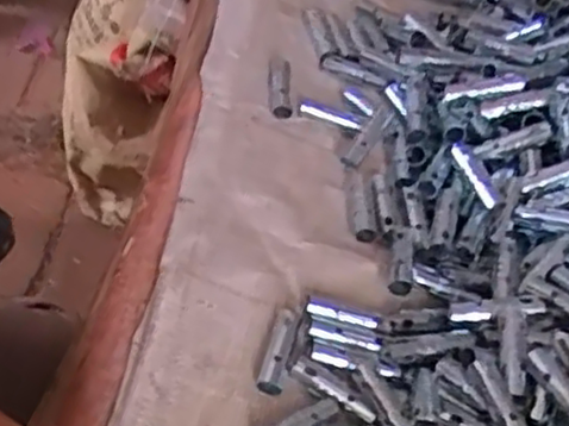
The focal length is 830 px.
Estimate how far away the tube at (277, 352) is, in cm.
35.5
